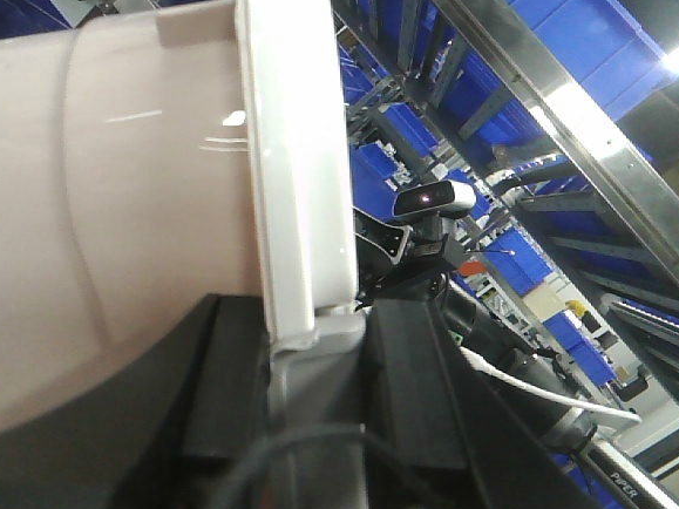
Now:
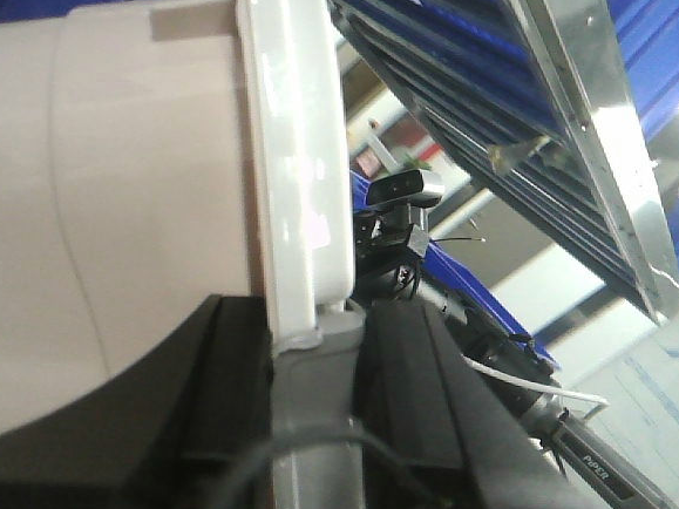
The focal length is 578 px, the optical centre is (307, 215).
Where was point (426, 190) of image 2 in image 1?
[457, 201]
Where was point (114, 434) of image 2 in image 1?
on the gripper
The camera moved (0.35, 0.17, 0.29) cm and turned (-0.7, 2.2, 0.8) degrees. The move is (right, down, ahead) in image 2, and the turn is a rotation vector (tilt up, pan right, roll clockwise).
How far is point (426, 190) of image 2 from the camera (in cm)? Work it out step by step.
Same point in image 1: (457, 201)
Lens distortion: small
Corrected for the turn = (457, 201) rotated by (0.7, -2.2, -0.8) degrees = (433, 192)
Disparity in x = 433 - 426 = 7 px, too small to triangulate
Depth ~ 58.5 cm
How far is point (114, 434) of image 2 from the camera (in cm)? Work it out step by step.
Same point in image 1: it moves with the camera, so can't triangulate
Depth ~ 6.7 cm
